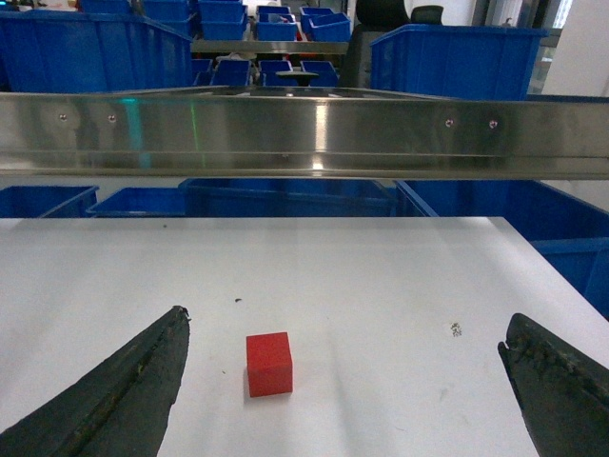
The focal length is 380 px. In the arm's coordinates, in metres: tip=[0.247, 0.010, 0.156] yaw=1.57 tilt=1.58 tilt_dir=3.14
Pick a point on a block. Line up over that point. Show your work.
Block: at (268, 362)
Going straight down, the gripper lands: below the picture
Error right in the picture ~ -0.039 m
Error up in the picture ~ 0.130 m
Picture right, in the arm's axes = (cos(yaw), sin(yaw)) = (cos(1.57), sin(1.57)) = (0.001, 1.000)
Picture up, in the arm's axes = (-sin(yaw), cos(yaw)) = (-1.000, 0.001)
Move = error right * picture right + error up * picture up = -0.039 * (0.001, 1.000) + 0.130 * (-1.000, 0.001) = (-0.130, -0.039) m
Target = tip + move = (0.247, 0.010) + (-0.130, -0.039) = (0.117, -0.029) m
Distance to move = sqrt((-0.130)**2 + (-0.039)**2) = 0.136 m
Lined up to begin with (within 0.02 m)? 0.136 >= 0.02, so no
